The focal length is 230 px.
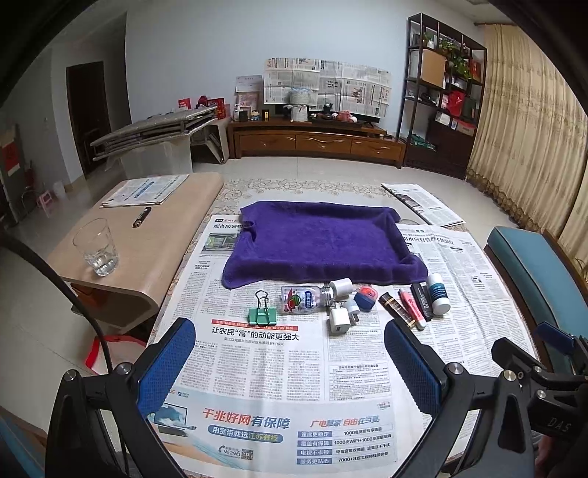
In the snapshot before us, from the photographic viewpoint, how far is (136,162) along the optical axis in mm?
1304

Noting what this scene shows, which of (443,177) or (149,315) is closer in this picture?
(149,315)

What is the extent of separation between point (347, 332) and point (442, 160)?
2.806 meters

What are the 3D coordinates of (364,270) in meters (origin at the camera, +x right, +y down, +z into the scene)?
(0.131, 0.025, 0.384)

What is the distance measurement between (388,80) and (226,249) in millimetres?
2425

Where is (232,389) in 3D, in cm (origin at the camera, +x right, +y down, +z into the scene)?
(-7.7, 17.7, 25.6)

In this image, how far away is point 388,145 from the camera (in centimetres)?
200.2

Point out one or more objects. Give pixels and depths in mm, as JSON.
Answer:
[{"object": "deep purple towel", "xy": [319, 239], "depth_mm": 484}, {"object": "mint green clip", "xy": [262, 316], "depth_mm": 334}, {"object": "newspaper-covered table", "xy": [257, 367], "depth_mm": 283}]

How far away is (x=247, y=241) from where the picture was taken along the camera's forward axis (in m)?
0.429

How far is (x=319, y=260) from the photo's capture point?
1.432 feet

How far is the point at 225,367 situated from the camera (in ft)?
0.916

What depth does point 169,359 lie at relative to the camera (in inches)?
3.12

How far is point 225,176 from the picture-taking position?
1792 millimetres

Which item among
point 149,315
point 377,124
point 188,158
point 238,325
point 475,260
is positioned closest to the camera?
point 238,325

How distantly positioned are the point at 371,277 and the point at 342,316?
0.366 feet

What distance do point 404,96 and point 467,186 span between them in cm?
134.3

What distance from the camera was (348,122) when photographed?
187.7cm

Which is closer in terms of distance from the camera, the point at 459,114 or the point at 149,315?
the point at 149,315
